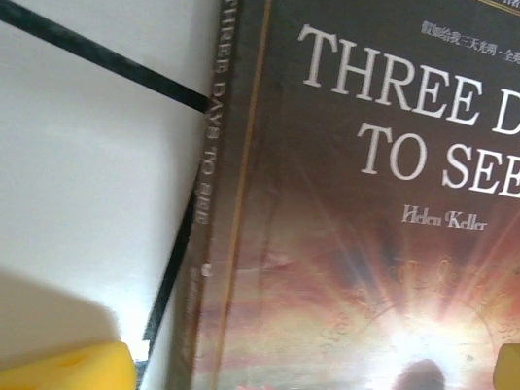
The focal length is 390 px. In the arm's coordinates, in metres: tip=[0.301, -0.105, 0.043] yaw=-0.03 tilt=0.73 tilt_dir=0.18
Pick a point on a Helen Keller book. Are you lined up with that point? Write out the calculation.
Helen Keller book: pixel (409, 185)
Spot straight below the gripper: (284, 338)
Gap right in the picture ≈ 0.038 m
Gap up in the picture ≈ 0.037 m
Picture right, in the arm's axes = (cos(yaw), sin(yaw)) = (cos(-0.03), sin(-0.03)) = (1.000, -0.030)
Picture up, in the arm's axes = (-sin(yaw), cos(yaw)) = (0.030, 1.000)
Move = gap right · picture right + gap up · picture up = 0.038 · (1.000, -0.030) + 0.037 · (0.030, 1.000) = (0.039, 0.036) m
New position = tip + move = (0.301, -0.105) + (0.039, 0.036) = (0.340, -0.069) m
Length of the move = √(0.039² + 0.036²) = 0.053 m
Lined up (within 0.02 m)? 0.053 ≥ 0.02, so no
